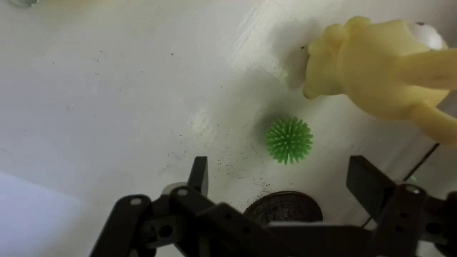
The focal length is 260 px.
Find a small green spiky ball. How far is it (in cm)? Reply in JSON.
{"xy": [289, 140], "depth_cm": 21.0}
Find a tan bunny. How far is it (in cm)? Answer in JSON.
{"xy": [385, 67], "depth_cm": 13.1}
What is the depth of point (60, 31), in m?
0.178
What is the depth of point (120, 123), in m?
0.209
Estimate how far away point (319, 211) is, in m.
0.282
